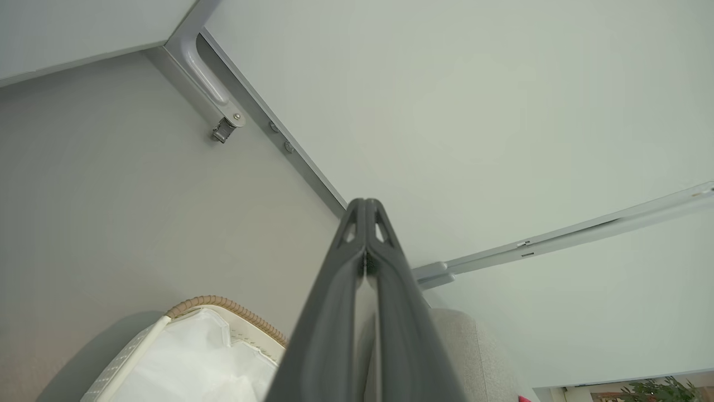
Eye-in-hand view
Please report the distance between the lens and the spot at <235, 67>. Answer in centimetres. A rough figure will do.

65 cm.

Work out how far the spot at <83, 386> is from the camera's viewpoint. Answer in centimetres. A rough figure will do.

32 cm.

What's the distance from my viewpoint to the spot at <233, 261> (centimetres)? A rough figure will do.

55 cm.

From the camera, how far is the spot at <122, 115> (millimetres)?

477 mm.

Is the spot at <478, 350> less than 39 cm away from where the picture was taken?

No.

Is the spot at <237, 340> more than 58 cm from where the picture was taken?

No.

